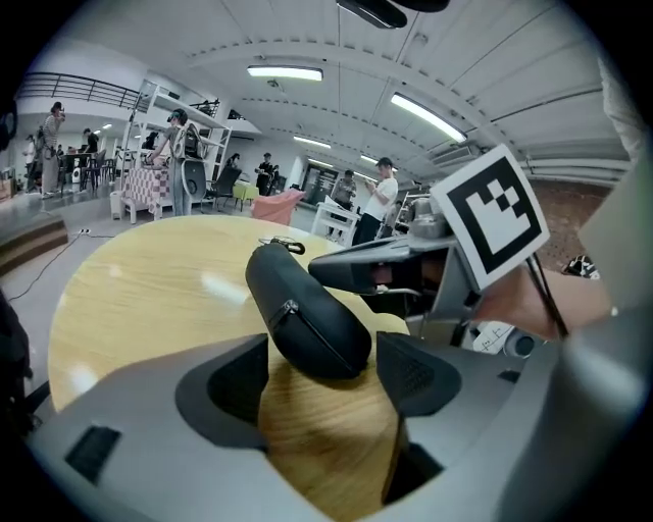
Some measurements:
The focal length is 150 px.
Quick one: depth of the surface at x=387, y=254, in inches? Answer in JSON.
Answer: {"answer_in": 4.2}
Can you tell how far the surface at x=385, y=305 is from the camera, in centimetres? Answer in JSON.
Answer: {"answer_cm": 16.7}
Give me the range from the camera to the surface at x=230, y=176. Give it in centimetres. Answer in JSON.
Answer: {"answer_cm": 235.7}
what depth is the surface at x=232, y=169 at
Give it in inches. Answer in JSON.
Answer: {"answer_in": 90.7}
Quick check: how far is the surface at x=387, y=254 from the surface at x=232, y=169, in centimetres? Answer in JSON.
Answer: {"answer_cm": 324.7}
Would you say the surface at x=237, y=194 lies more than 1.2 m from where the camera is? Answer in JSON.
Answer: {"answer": true}
